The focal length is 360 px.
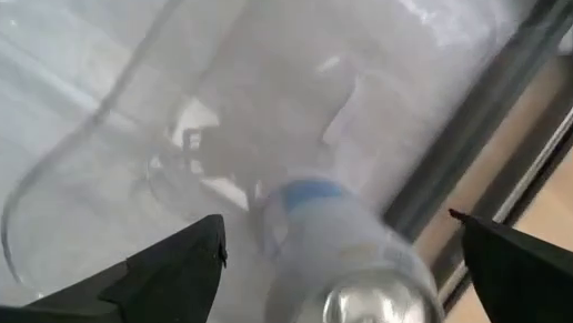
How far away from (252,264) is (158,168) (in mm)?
89

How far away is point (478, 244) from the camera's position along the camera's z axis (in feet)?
0.303

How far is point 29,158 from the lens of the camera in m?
0.223

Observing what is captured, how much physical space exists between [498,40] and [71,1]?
271 millimetres

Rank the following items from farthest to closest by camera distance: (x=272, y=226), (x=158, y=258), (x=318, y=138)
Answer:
(x=318, y=138) → (x=272, y=226) → (x=158, y=258)

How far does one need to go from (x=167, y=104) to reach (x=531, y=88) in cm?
24.6

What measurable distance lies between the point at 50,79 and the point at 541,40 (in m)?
0.311

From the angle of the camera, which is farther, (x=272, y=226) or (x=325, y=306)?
(x=272, y=226)

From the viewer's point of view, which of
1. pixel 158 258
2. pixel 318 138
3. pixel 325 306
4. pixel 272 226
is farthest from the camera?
pixel 318 138

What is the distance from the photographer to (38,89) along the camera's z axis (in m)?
0.218

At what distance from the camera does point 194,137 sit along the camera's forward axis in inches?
9.08

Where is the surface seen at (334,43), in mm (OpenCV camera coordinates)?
(32, -76, 231)

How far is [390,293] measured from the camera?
4.71 inches

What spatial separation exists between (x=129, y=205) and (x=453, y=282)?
0.228m

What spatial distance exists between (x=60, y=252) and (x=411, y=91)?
249 mm

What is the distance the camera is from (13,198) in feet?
0.739

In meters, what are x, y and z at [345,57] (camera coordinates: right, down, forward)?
(0.039, -0.068, 0.233)

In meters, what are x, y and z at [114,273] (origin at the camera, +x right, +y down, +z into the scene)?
(-0.033, 0.021, 0.070)

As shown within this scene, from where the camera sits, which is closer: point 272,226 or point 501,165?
point 272,226

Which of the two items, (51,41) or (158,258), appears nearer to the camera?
(158,258)

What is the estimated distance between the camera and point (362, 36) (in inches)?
9.15

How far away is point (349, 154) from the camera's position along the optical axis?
0.794 feet

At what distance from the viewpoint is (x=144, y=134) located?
22.8 centimetres
